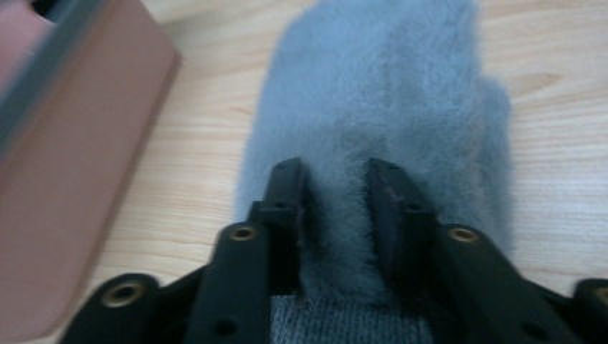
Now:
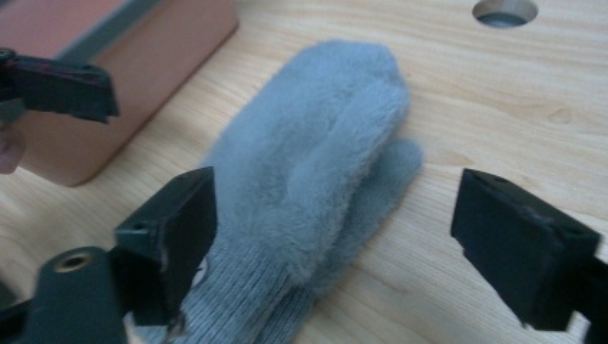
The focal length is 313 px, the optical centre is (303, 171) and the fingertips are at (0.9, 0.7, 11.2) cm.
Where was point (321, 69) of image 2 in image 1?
[337, 32]
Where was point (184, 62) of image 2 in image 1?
[135, 116]
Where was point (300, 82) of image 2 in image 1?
[321, 57]
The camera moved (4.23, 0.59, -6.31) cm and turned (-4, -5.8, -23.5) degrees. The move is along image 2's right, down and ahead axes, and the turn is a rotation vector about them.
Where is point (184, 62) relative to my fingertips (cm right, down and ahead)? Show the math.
Match in image 1: (135, 116)
Lens distortion: small
Without the rotation = (135, 116) rotated by (4, 5.8, 23.5) degrees = (209, 41)
Shift in x = 209 − 184 = 25 px
Pixels from centre = 209 − 303 = -94 px
Depth = (focal length × move right − pixels from centre × move ahead) ÷ shift = (313 × 4.23 − (-94) × (-6.31)) ÷ 25 = (1323.99 − 593.14) ÷ 25 = 730.85 ÷ 25 = 29.2 cm
Right of the camera ≈ -11.2 cm
Down from the camera ≈ -10.2 cm
Offset = (right, down, depth) − fingertips = (-11.2, -10.2, 29.2) − (0.9, 0.7, 11.2) = (-12.1, -10.9, 18.0) cm
Would closing now pinch that exact spot? no
